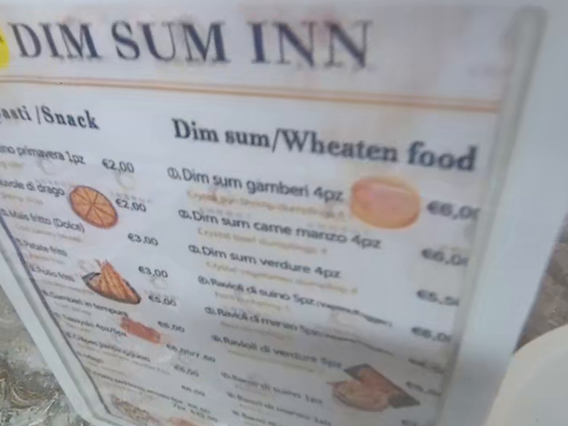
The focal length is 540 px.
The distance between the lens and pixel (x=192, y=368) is 19.0 centimeters.
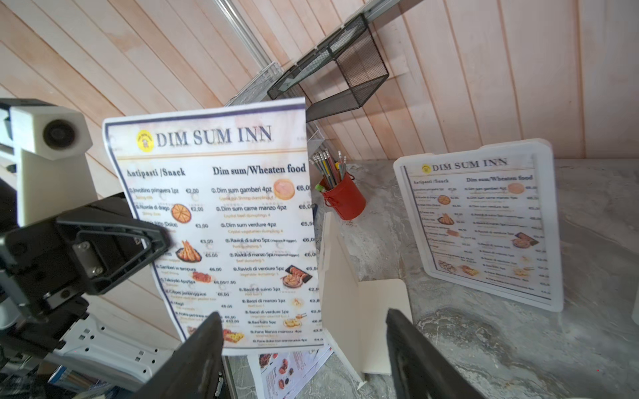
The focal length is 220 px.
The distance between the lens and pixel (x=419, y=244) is 39.7 centimeters.
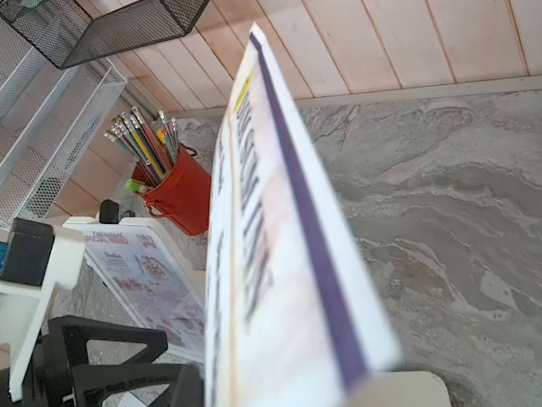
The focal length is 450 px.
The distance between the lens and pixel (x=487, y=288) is 45.6 centimeters.
